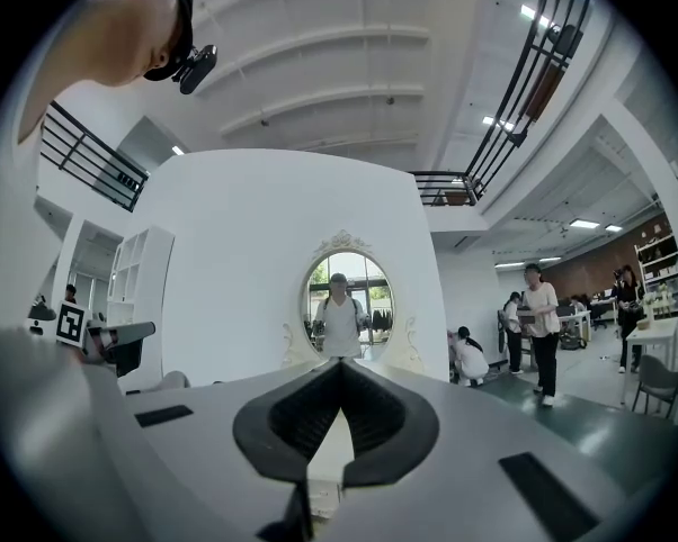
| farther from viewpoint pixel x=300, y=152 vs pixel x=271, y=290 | pixel x=300, y=152 |
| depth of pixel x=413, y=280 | 771 mm |
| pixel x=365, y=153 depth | 4682 mm |
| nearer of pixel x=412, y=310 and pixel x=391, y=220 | pixel x=412, y=310 |
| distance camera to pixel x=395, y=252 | 819 mm |
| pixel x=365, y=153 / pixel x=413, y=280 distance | 5439 mm |
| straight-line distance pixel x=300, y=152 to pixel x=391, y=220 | 896 mm |
